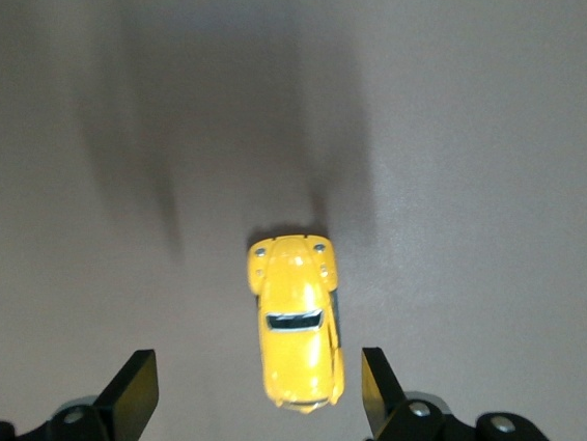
Tell me if the car is nearer to the camera than 400 mm.

Yes.

If I'm looking through this camera, how far away is the surface at (570,252)?

Roughly 204 mm.

